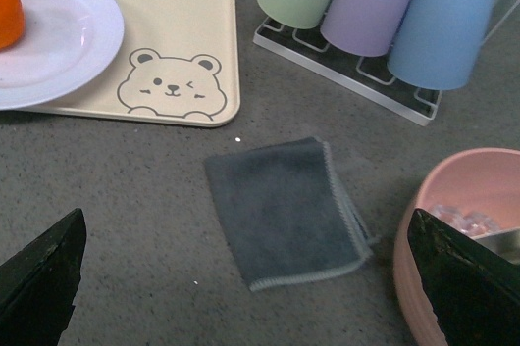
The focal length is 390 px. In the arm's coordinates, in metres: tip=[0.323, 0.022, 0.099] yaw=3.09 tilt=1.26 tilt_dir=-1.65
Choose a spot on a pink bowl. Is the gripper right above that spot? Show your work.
Pink bowl: pixel (477, 179)
Spot straight below the gripper: below the image
Gap right in the image ≈ 0.229 m
Gap up in the image ≈ 0.132 m
Image right, in the arm's axes = (cos(yaw), sin(yaw)) = (cos(3.09), sin(3.09)) = (-0.999, 0.052)
Image up, in the arm's axes = (-sin(yaw), cos(yaw)) = (-0.052, -0.999)
Move = gap right × image right + gap up × image up = 0.229 × (-0.999, 0.052) + 0.132 × (-0.052, -0.999) = (-0.236, -0.120) m
Goal = tip + move = (0.323, 0.022) + (-0.236, -0.120) = (0.087, -0.098) m
Distance to move = √((-0.236)² + (-0.120)²) = 0.265 m
Lined up (within 0.02 m)? 0.265 ≥ 0.02, so no
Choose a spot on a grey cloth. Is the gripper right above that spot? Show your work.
Grey cloth: pixel (291, 223)
Spot straight below the gripper: below the image
Gap right in the image ≈ 0.087 m
Gap up in the image ≈ 0.115 m
Image right, in the arm's axes = (cos(yaw), sin(yaw)) = (cos(3.09), sin(3.09)) = (-0.999, 0.052)
Image up, in the arm's axes = (-sin(yaw), cos(yaw)) = (-0.052, -0.999)
Move = gap right × image right + gap up × image up = 0.087 × (-0.999, 0.052) + 0.115 × (-0.052, -0.999) = (-0.093, -0.110) m
Goal = tip + move = (0.323, 0.022) + (-0.093, -0.110) = (0.230, -0.088) m
Distance to move = √((-0.093)² + (-0.110)²) = 0.144 m
Lined up (within 0.02 m)? 0.144 ≥ 0.02, so no
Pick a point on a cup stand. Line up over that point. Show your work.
Cup stand: pixel (366, 76)
Spot straight below the gripper: below the image
Gap right in the image ≈ 0.201 m
Gap up in the image ≈ 0.309 m
Image right, in the arm's axes = (cos(yaw), sin(yaw)) = (cos(3.09), sin(3.09)) = (-0.999, 0.052)
Image up, in the arm's axes = (-sin(yaw), cos(yaw)) = (-0.052, -0.999)
Move = gap right × image right + gap up × image up = 0.201 × (-0.999, 0.052) + 0.309 × (-0.052, -0.999) = (-0.217, -0.298) m
Goal = tip + move = (0.323, 0.022) + (-0.217, -0.298) = (0.106, -0.276) m
Distance to move = √((-0.217)² + (-0.298)²) = 0.369 m
Lined up before the move (within 0.02 m)? 0.369 ≥ 0.02, so no
